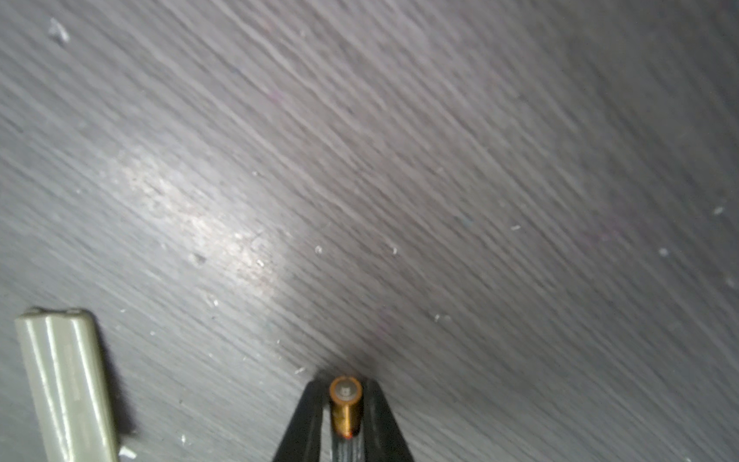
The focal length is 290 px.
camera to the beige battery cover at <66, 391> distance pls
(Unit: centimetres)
roughly 9.1 cm

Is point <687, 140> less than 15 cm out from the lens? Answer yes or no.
yes

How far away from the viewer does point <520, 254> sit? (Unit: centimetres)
roughly 8.3 cm

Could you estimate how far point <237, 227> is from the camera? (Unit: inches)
roughly 3.0 in

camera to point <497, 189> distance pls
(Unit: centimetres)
roughly 7.7 cm

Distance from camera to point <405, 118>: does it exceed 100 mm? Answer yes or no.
no

